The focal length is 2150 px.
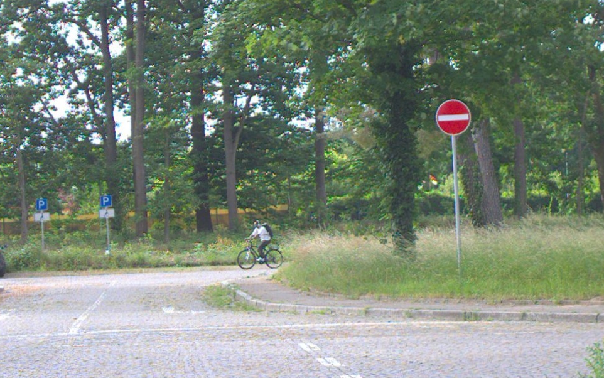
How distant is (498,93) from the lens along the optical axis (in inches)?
1552

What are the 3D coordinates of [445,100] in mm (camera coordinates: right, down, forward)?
(2683, -1641, 40605)

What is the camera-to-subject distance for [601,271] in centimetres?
3368

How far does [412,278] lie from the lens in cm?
3871

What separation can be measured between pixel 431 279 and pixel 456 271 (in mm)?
1121

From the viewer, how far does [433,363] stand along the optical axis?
70.8 feet

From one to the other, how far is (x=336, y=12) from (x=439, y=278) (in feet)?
25.3

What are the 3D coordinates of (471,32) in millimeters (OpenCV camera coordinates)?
(3209, -2939, 41213)

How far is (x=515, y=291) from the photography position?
3481 centimetres

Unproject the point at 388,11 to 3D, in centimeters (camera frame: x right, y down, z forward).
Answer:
(156, -317, 3900)

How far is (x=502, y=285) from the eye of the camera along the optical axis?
3511 cm

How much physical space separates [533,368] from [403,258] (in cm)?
1953

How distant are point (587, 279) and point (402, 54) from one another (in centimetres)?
819

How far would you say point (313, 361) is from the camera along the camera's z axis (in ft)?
74.4

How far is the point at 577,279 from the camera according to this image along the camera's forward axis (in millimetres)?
33847

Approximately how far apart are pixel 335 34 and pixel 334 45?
29 cm

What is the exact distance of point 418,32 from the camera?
3768cm
